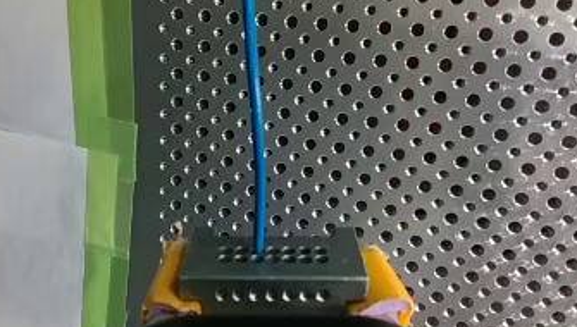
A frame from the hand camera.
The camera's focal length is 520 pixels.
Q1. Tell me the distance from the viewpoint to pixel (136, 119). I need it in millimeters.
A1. Somewhere near 386 mm.

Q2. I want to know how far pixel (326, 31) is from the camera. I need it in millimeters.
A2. It's roughly 344 mm from the lens.

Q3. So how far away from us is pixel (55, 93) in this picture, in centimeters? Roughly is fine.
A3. 39 cm.

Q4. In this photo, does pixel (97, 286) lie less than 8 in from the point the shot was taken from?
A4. no

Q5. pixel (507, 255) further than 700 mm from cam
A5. no

